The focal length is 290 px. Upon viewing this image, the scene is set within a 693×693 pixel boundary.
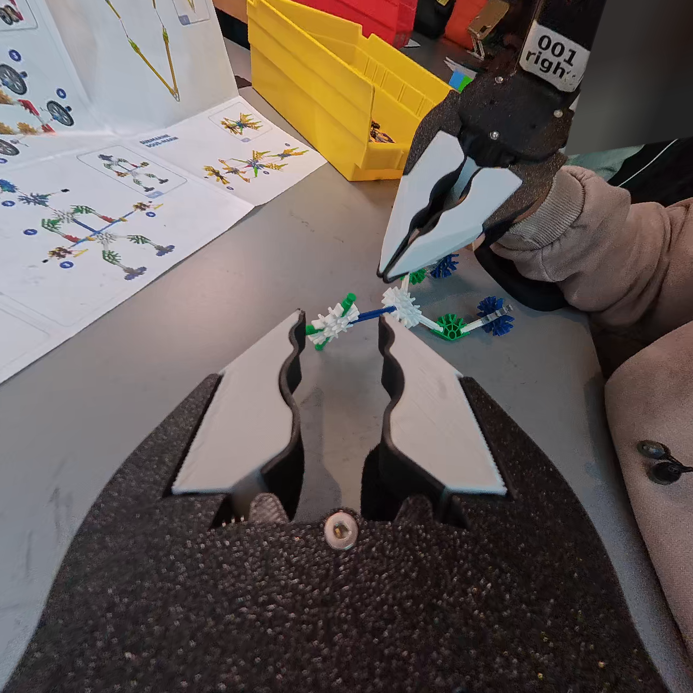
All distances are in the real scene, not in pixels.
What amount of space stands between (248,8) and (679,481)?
67.7 centimetres

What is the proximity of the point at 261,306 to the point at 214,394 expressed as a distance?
0.474 ft

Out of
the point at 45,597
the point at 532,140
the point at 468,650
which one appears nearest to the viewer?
the point at 468,650

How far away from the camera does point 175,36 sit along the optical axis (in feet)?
0.98

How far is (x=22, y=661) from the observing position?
10.0cm

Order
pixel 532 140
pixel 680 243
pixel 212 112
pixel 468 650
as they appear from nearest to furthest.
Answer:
pixel 468 650
pixel 532 140
pixel 680 243
pixel 212 112

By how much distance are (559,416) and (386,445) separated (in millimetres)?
254

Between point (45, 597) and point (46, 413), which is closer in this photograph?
point (45, 597)

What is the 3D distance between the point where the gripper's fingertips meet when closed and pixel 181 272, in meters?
0.14

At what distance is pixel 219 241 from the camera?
9.71 inches

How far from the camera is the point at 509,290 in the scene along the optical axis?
0.34 metres

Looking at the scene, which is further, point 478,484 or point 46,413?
point 46,413

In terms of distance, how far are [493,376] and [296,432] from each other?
0.23 metres

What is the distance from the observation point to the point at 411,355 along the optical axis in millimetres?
104

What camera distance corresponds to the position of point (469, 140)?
0.19 metres

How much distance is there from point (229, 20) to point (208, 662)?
88.2 centimetres

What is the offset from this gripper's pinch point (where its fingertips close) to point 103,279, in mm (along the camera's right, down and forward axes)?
(-161, -30, 40)

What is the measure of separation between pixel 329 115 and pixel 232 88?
0.451ft

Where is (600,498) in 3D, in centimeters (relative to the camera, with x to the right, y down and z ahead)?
(18.9, 11.4, 21.7)

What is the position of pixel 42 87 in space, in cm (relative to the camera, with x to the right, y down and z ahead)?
(-24.9, -21.2, 23.8)

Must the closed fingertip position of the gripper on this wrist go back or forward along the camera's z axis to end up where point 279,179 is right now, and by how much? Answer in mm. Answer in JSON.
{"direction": "forward", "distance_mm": 179}

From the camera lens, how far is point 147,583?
0.149ft

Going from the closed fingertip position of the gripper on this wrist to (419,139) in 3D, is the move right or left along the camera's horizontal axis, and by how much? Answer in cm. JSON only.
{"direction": "right", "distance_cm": 4.7}

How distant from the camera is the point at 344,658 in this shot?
39 mm

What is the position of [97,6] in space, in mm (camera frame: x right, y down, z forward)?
(-210, -286, 245)

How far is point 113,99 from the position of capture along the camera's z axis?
0.909 feet

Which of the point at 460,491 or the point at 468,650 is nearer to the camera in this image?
the point at 468,650
